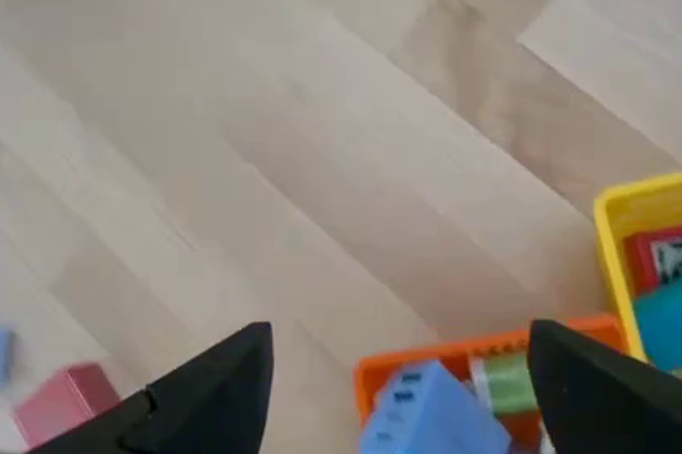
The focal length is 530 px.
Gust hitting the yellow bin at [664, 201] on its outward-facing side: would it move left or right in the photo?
left
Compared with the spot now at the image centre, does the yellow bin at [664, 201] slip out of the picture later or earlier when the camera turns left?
earlier
